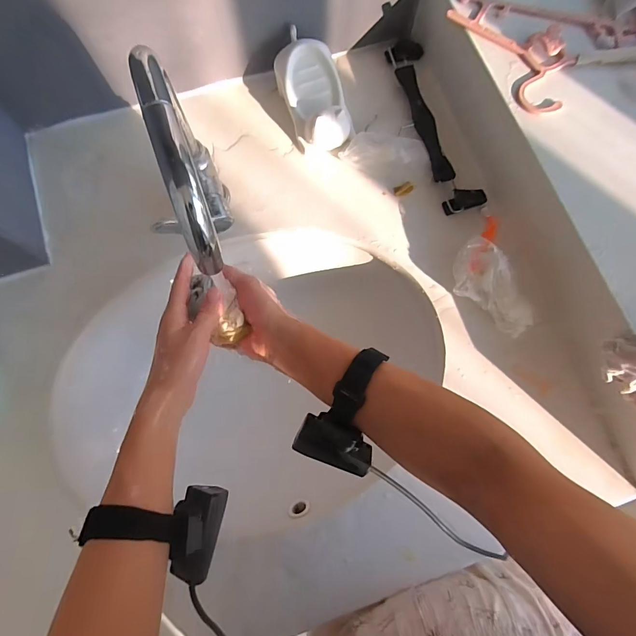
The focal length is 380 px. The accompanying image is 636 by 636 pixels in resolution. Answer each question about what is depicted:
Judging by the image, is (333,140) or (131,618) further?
(333,140)

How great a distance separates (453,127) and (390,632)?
629 millimetres

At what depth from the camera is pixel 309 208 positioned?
1.729ft

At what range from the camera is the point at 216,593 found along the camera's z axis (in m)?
0.406

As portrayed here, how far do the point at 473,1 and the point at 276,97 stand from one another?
283 mm

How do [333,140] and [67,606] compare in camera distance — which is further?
[333,140]

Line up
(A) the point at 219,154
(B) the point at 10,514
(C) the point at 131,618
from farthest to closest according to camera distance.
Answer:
(A) the point at 219,154
(B) the point at 10,514
(C) the point at 131,618

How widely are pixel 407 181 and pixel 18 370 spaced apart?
1.777 feet

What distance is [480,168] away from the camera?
0.534 metres

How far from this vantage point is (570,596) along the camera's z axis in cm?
19.4

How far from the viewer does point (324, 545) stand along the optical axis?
1.384 feet

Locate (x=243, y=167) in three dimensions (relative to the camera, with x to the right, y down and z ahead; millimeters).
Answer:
(-105, -212, 530)

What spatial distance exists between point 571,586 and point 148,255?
1.756 ft

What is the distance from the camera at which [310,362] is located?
1.122 feet

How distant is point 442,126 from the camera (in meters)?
0.568

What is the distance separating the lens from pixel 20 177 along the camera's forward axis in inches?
18.46

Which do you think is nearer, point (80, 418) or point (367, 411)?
point (367, 411)

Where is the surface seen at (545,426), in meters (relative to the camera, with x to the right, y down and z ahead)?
(0.268, 0.128, 0.441)

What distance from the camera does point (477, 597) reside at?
36.3cm

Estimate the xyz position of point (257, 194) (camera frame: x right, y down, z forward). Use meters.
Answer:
(-0.084, -0.172, 0.523)

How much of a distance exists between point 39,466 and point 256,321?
0.324 m

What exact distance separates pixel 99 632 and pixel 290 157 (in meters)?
0.530

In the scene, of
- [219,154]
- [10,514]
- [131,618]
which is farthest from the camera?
[219,154]
